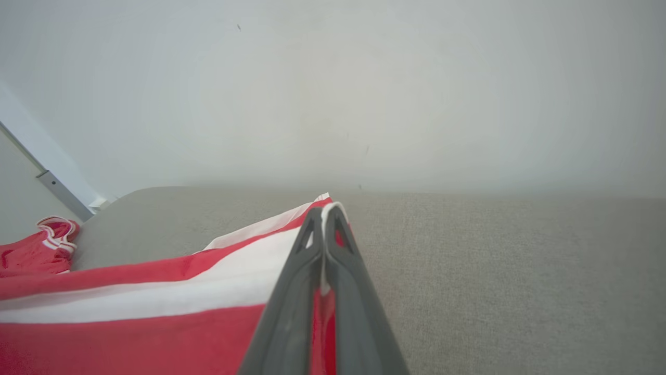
<question>Given pixel (593,255) and pixel (429,110), return the one closer to the camera.</question>
<answer>pixel (593,255)</answer>
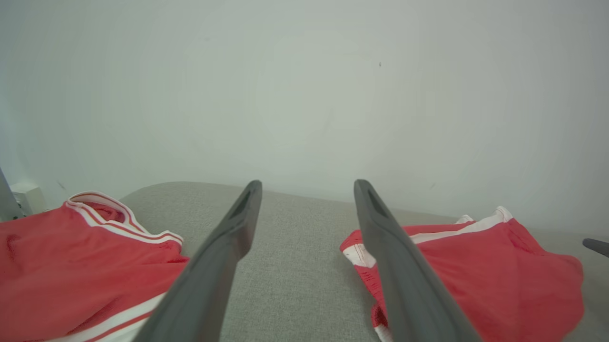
<question>Given pixel (348,147) and pixel (544,267), return the one closer to the camera.</question>
<answer>pixel (544,267)</answer>
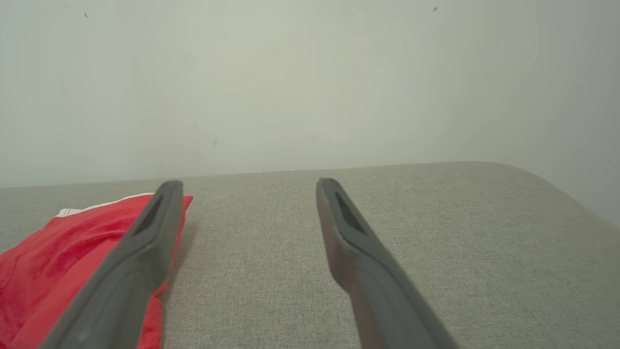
<question>Given pixel (560,30) and pixel (373,245), return the one closer to the camera.</question>
<answer>pixel (373,245)</answer>
